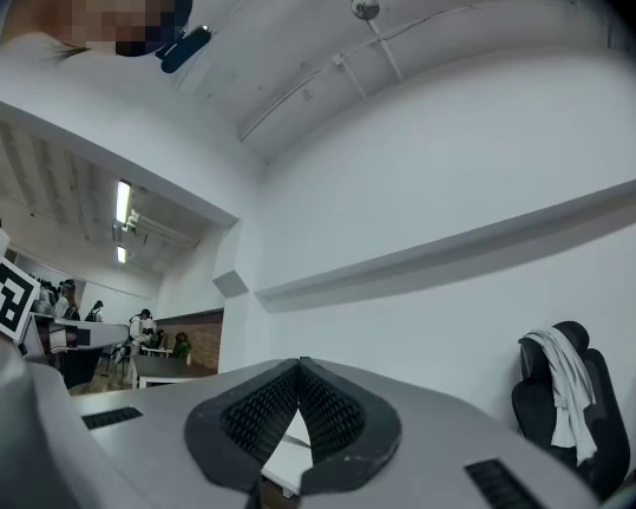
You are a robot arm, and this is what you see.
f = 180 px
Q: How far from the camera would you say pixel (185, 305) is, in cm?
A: 231.6 centimeters
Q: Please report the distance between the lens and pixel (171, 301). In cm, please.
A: 297.0 centimeters
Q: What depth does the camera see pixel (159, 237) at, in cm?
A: 296.2 centimeters
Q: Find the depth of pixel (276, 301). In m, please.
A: 1.316 meters
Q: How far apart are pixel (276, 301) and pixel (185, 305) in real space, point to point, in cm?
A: 208.5 centimeters
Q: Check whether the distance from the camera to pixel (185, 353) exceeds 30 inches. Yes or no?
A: Yes
